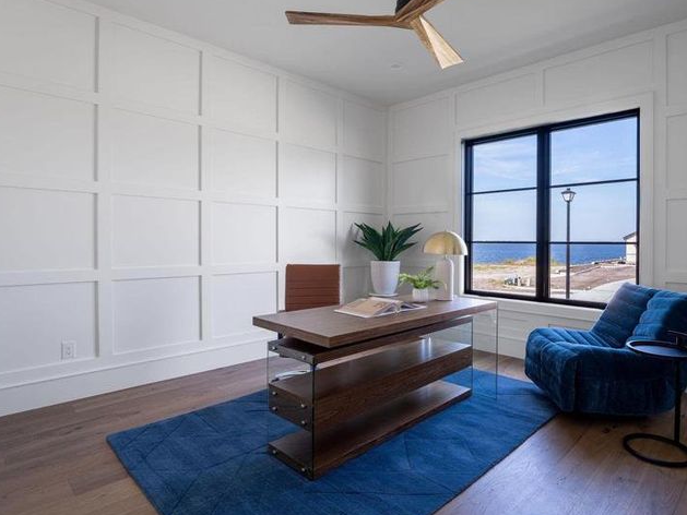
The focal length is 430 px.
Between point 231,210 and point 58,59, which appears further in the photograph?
point 231,210

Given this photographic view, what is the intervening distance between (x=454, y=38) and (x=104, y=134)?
293cm

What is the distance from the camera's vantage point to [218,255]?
4125mm

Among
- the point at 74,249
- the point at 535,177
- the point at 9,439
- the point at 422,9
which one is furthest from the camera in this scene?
the point at 535,177

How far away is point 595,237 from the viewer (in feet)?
12.2

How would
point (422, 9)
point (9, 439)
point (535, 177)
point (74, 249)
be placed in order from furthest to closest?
point (535, 177) → point (74, 249) → point (9, 439) → point (422, 9)

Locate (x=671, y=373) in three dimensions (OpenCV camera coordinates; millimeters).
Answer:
(2114, 750, 2554)

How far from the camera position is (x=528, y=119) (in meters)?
4.04

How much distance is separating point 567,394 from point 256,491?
1982mm

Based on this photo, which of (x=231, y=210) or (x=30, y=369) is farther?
(x=231, y=210)

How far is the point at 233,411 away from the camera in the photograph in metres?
3.06

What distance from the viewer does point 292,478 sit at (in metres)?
2.22

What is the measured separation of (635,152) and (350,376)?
314 centimetres

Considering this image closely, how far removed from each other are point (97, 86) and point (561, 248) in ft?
13.7

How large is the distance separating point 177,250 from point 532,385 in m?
3.18

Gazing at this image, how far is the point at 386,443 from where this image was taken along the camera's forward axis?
2.53 metres

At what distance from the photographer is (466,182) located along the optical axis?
475 centimetres

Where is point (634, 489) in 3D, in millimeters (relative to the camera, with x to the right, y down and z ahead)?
(1410, 1123, 1957)

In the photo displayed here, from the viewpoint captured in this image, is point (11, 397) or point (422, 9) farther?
point (11, 397)

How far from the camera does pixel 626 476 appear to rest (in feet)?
6.79

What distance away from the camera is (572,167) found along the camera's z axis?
3.90 metres

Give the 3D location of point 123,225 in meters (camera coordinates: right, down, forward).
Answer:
(-1.70, -0.26, 3.61)

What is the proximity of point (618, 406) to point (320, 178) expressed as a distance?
11.6 feet
